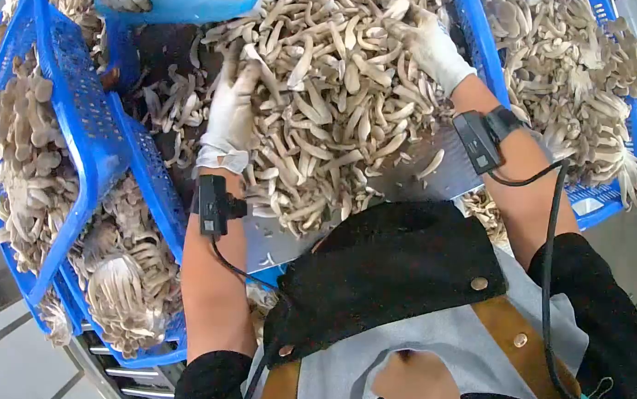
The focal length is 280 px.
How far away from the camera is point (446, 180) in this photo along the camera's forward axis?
0.55 m

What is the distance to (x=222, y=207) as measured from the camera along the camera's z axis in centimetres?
32.1

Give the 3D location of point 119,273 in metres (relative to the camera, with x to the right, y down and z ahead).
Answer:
(-0.397, 0.152, 0.451)

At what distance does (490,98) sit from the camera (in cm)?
28.3

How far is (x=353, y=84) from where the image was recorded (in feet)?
1.60

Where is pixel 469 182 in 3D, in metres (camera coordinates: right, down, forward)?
(0.318, -0.033, 0.537)

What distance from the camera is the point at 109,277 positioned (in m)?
0.43

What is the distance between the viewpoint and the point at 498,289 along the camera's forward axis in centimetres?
18.7

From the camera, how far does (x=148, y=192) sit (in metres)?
0.44

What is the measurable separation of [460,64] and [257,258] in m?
0.55

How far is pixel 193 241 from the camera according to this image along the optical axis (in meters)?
0.32

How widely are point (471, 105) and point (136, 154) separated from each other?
53.7 centimetres

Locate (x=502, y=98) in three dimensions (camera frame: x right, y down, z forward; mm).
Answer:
(280, -150, 344)

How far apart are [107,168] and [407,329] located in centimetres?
45.8

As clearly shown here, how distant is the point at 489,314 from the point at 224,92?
37.8 cm

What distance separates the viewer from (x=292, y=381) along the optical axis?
192mm
